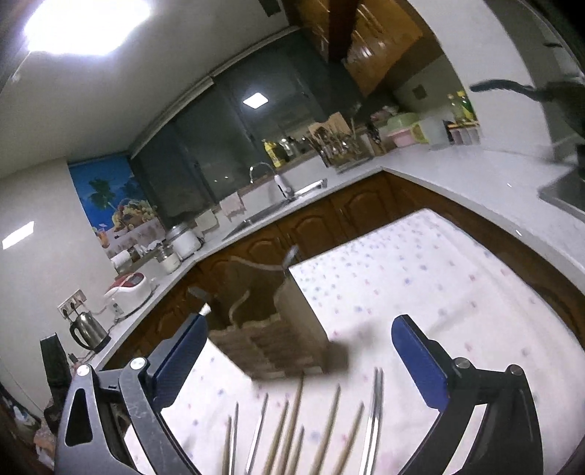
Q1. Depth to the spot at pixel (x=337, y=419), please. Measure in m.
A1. 0.195m

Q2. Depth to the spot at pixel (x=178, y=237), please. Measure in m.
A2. 1.790m

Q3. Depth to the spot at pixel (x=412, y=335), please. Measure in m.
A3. 0.080m

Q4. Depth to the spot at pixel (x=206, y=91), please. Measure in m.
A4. 1.791m

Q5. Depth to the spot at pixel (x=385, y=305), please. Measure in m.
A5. 0.330m

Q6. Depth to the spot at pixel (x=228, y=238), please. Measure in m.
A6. 1.546m

